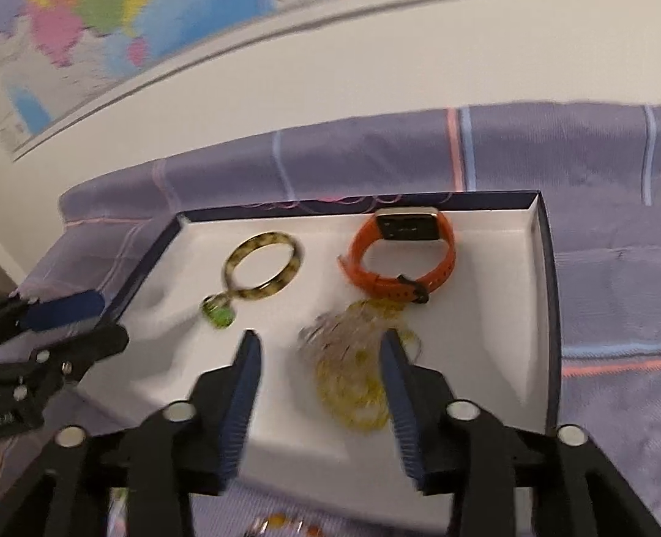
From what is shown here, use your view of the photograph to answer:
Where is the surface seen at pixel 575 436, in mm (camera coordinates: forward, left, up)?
(66, -55, -39)

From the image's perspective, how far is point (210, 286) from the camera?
285mm

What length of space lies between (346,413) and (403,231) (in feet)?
0.400

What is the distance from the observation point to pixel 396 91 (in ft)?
0.934

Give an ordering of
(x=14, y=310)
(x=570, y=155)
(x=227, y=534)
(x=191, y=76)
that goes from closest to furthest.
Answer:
(x=227, y=534), (x=14, y=310), (x=570, y=155), (x=191, y=76)

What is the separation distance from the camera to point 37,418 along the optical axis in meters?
0.120

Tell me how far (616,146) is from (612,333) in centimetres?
16.3

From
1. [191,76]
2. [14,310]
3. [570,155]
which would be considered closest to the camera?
[14,310]

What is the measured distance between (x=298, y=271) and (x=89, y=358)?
15.2 centimetres

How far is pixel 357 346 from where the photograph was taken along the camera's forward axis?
18.8 cm

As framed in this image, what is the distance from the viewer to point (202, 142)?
390 mm

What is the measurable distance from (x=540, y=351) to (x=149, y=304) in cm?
28.9

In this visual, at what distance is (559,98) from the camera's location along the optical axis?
0.237 meters

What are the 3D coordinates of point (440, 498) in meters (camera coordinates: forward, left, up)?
(0.138, -0.049, -0.102)

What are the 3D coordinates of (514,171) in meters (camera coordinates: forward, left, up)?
(0.271, -0.149, 0.077)

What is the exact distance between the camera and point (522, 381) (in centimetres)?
16.2

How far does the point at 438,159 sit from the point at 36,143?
0.660 metres

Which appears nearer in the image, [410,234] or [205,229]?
[410,234]

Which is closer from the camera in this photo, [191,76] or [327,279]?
[327,279]

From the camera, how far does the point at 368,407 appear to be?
179 mm

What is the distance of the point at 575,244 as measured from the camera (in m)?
0.200

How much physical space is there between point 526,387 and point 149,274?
292 millimetres

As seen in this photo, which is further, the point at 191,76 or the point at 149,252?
the point at 191,76
